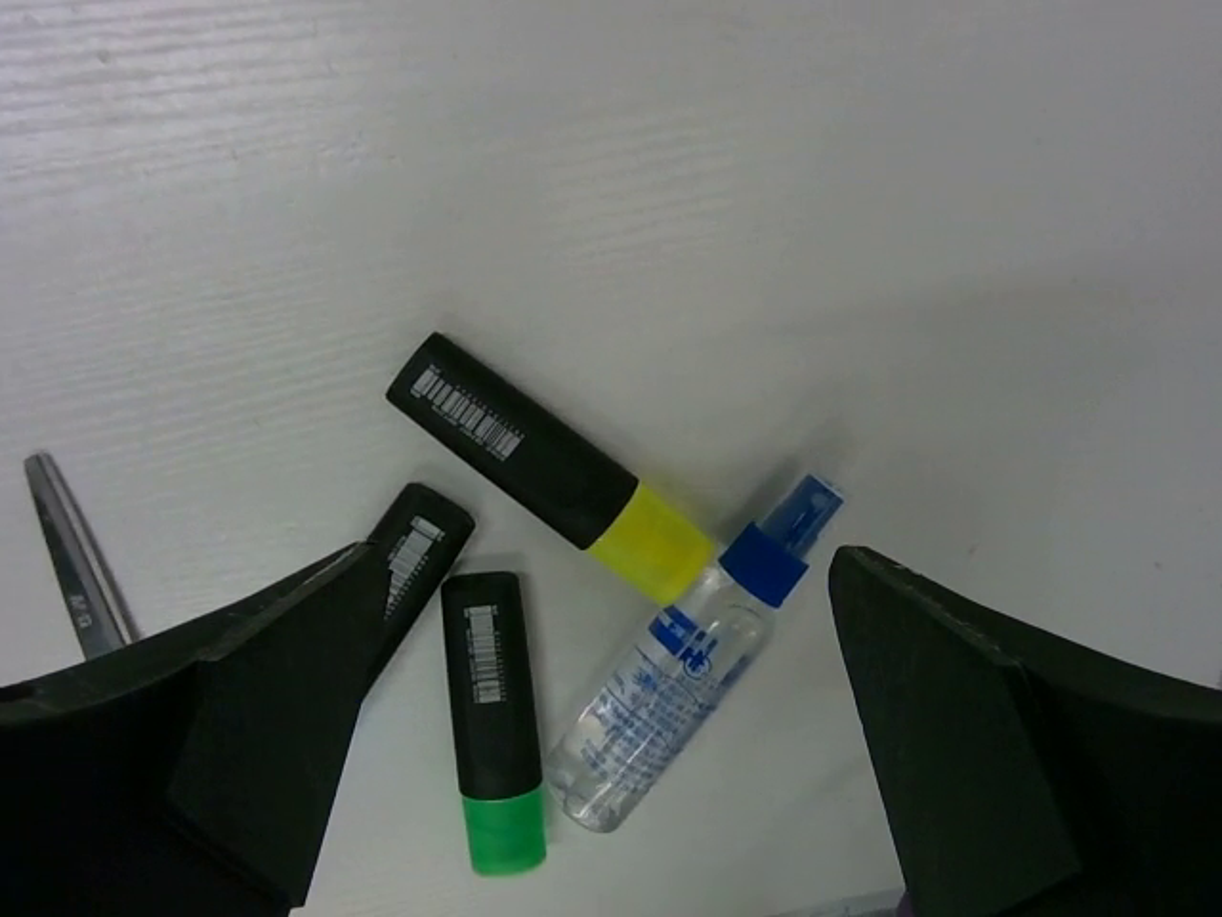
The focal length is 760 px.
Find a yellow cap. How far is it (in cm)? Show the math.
Pixel: (652, 545)
Endpoints: (628, 582), (680, 514)
Size in pixels = sqrt((680 - 628)^2 + (582 - 514)^2) = 86 px
True size: about 2.5 cm
Depth = focal length * true size / size in pixels = 760 * 2.5 / 86 = 22.1 cm
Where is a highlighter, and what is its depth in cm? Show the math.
Pixel: (596, 505)
Endpoints: (407, 362), (694, 577)
Size in pixels = sqrt((694 - 407)^2 + (577 - 362)^2) = 359 px
True size: about 10.2 cm
Depth = focal length * true size / size in pixels = 760 * 10.2 / 359 = 21.6 cm
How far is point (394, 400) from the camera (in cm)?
20.6
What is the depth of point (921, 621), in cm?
10.4
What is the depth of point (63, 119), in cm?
18.9
